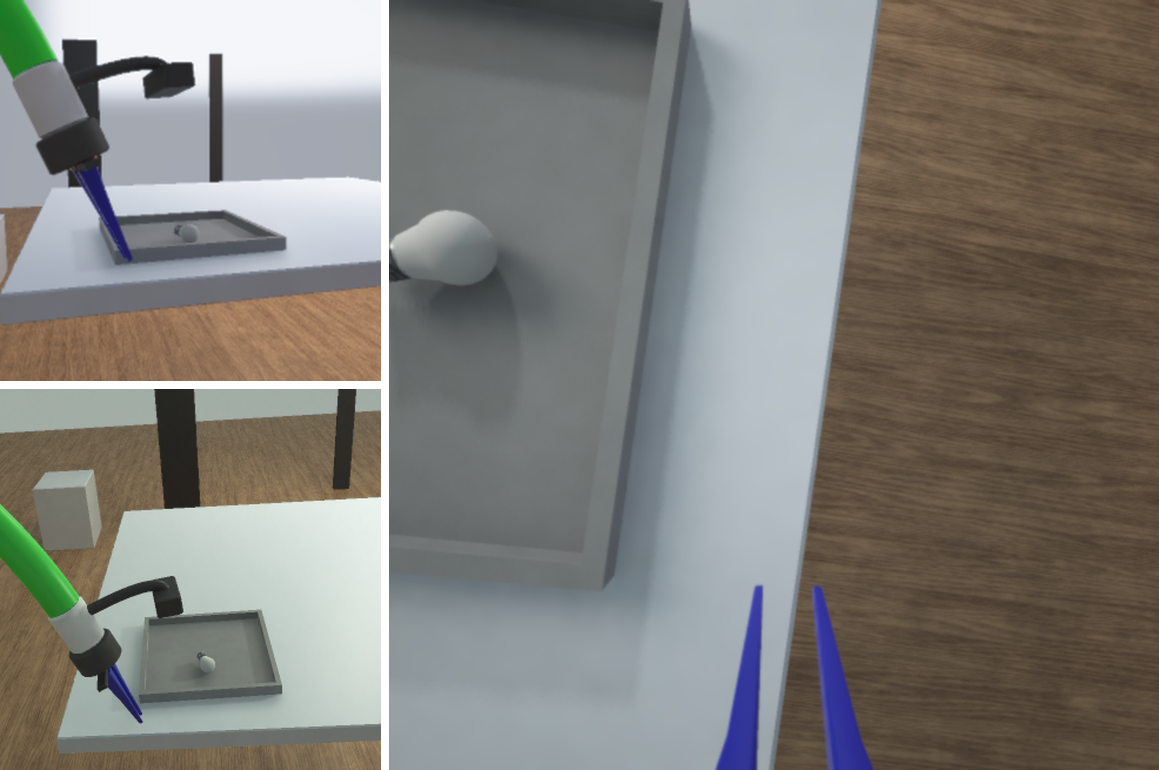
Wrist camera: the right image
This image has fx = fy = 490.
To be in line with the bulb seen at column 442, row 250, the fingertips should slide 10.5 cm to the left.
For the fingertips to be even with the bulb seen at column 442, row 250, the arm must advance 2.9 cm.
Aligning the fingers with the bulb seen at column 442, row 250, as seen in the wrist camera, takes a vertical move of 10.1 cm up.
